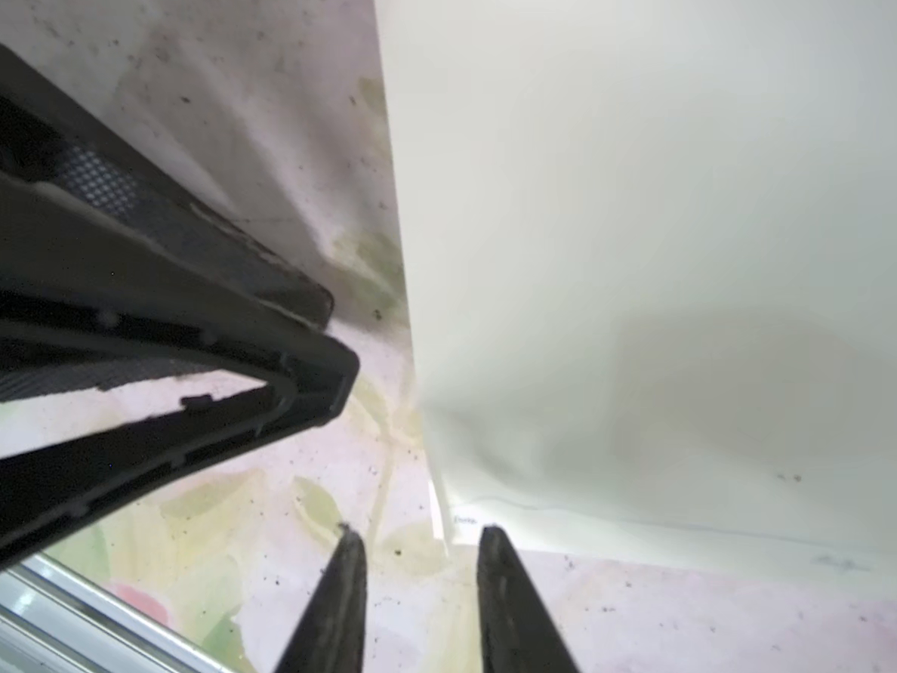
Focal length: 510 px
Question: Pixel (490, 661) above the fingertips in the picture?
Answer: no

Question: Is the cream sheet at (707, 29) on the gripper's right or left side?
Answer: right

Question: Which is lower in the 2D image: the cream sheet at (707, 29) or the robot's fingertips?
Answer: the robot's fingertips

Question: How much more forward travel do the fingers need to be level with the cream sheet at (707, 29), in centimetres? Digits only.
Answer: 2.7

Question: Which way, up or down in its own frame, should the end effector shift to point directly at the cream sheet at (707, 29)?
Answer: up

